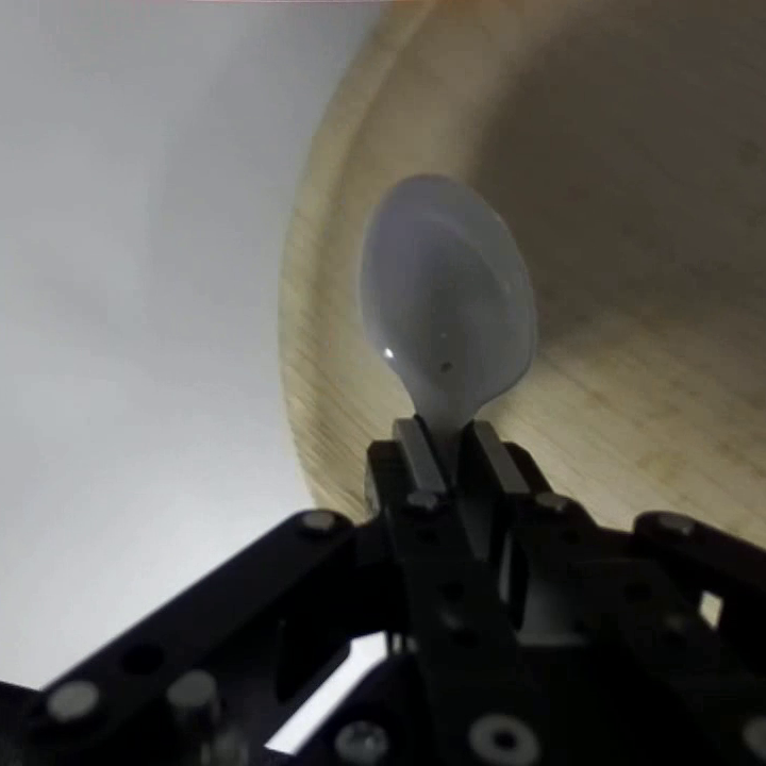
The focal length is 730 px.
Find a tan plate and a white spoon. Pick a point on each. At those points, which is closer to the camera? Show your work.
Tan plate: pixel (725, 152), depth ≈ 19.6 cm
White spoon: pixel (446, 299), depth ≈ 16.7 cm
Compare the depths: 16.7 < 19.6
Closer: white spoon
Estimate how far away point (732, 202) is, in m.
0.196
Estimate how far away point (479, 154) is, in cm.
21.0
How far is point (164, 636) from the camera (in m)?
0.093
